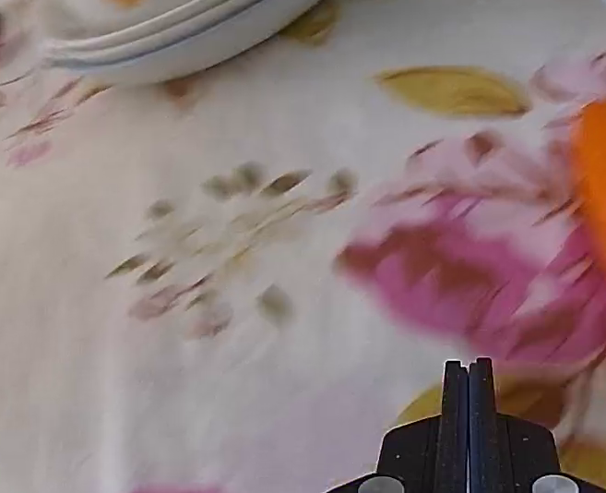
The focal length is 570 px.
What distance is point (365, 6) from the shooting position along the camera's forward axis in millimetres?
237

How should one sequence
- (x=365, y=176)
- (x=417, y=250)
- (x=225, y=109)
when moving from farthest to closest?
(x=225, y=109)
(x=365, y=176)
(x=417, y=250)

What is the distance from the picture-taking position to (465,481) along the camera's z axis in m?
0.081

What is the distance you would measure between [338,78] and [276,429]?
0.439 feet

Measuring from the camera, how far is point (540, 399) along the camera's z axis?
0.131 m

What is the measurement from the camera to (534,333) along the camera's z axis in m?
0.140

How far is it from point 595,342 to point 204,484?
0.385ft

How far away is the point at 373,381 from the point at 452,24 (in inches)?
5.77

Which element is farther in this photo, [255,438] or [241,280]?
[241,280]

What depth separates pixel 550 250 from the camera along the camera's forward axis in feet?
0.494

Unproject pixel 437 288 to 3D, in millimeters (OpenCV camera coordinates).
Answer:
(38, 12, 158)

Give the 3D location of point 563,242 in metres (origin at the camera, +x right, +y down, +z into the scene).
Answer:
(0.074, -0.001, 0.150)

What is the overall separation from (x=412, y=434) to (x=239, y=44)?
0.165 metres

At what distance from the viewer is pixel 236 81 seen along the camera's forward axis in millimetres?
240

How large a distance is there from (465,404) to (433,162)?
0.100 metres

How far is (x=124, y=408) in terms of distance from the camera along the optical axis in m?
0.179

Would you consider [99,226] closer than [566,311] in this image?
No

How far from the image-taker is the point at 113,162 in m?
0.245

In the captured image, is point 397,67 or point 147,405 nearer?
point 147,405

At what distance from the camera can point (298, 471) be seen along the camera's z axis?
0.482 ft

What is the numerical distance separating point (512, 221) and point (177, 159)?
13.6cm

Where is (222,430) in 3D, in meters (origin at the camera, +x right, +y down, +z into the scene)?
(-0.026, 0.053, 0.161)

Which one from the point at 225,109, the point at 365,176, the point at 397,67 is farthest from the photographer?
the point at 225,109
